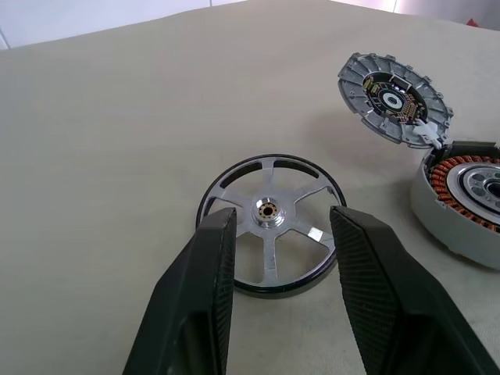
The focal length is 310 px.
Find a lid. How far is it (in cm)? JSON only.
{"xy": [398, 105], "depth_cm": 22.5}
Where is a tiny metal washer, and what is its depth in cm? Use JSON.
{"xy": [269, 212], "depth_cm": 16.5}
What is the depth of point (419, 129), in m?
0.219
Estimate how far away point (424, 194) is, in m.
0.198
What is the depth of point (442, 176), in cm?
20.3
